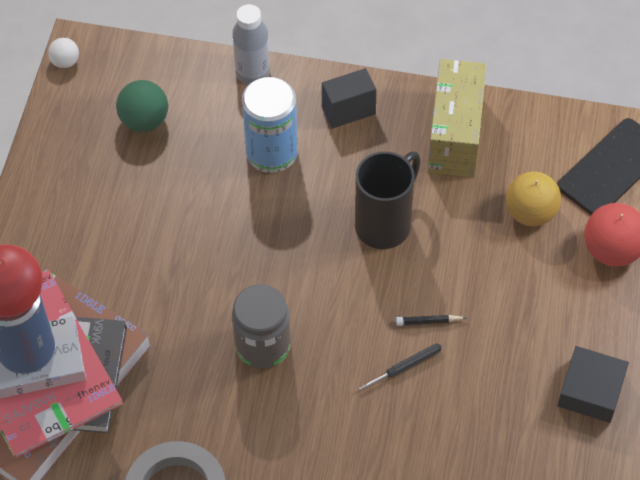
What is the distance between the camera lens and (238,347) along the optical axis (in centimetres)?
196.9

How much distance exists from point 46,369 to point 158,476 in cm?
17.7

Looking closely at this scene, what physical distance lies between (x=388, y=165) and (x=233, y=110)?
0.259 meters

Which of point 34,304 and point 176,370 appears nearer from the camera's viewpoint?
point 34,304

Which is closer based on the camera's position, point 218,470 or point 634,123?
point 218,470

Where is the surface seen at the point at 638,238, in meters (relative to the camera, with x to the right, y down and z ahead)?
(0.381, -0.002, 2.009)

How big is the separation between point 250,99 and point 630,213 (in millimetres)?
479

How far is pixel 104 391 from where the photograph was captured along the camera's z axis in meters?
1.913

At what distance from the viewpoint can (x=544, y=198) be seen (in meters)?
2.042

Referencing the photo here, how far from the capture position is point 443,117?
2.083m

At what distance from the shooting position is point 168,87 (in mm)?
2204

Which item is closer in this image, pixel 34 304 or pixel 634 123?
pixel 34 304

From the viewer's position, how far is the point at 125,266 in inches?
81.29

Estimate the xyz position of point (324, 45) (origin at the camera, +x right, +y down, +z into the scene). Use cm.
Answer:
(0.9, -37.5, 324.1)

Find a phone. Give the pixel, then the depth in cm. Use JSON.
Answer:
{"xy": [605, 169], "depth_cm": 212.2}

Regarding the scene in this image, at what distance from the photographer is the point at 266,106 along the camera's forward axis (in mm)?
2038

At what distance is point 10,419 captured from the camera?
1896mm

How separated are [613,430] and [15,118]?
5.192 ft

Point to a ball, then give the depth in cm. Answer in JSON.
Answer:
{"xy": [142, 106], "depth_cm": 211.5}
